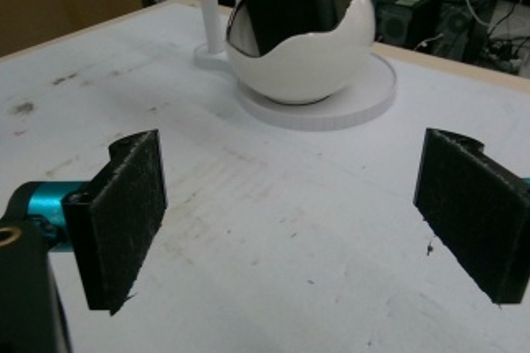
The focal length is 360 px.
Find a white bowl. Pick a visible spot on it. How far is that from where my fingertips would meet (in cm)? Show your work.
Where the fingertips would meet: at (290, 192), depth ~ 11.2 cm
White bowl: at (312, 65), depth ~ 28.5 cm
Forward = object depth - fingertip depth = 28.5 - 11.2 = 17.3 cm
Right of the fingertips ~ 3.1 cm
Down from the fingertips ~ -9.1 cm
Straight-line distance = sqrt(forward**2 + right**2 + down**2) = sqrt(17.3**2 + 3.1**2 + (-9.1)**2) = 19.8 cm
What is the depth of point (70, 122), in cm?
37.3
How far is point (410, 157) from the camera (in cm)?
28.9
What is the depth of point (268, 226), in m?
0.247
